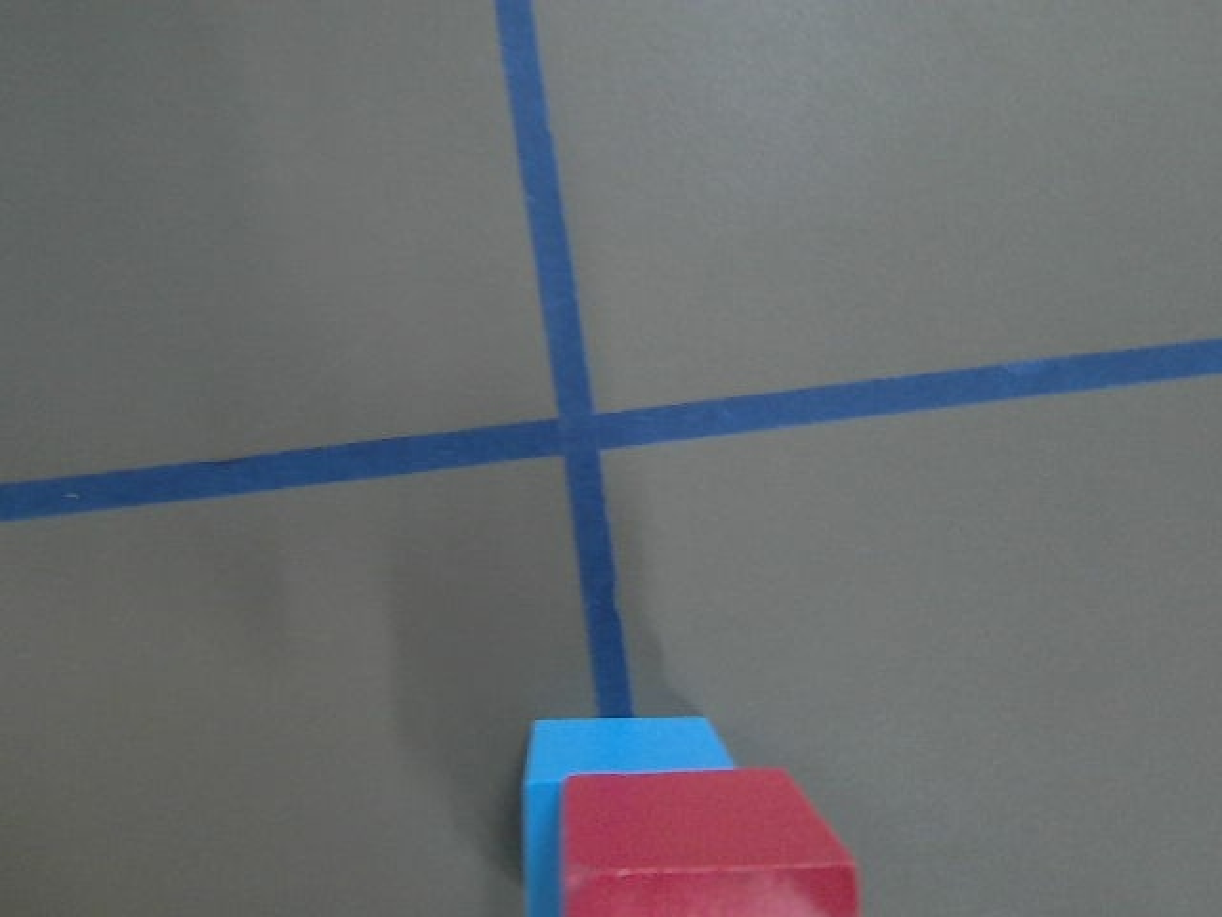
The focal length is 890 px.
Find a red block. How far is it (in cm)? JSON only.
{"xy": [680, 841], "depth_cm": 15.5}
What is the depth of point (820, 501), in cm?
24.5
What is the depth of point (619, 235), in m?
0.243
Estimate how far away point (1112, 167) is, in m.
0.249
